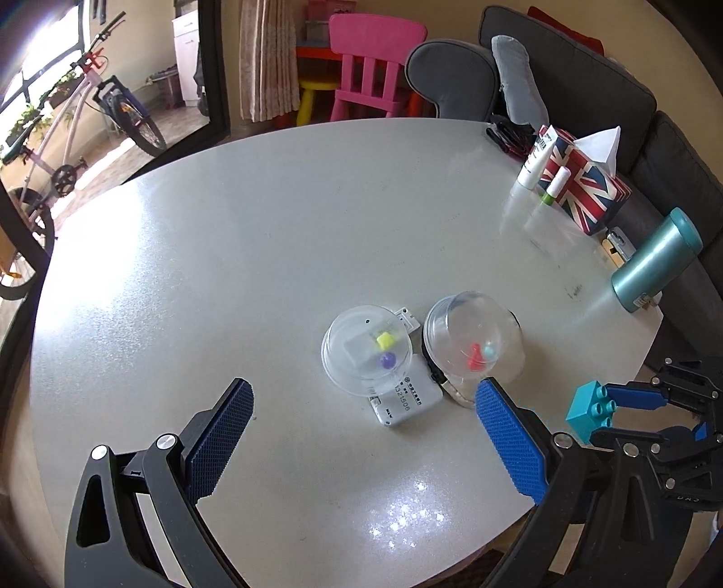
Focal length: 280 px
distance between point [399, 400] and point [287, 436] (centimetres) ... 8
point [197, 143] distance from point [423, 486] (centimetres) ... 150
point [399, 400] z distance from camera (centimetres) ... 17
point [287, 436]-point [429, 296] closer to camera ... point [287, 436]
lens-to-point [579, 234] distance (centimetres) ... 32
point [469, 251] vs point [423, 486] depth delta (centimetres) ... 11
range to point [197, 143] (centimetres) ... 99
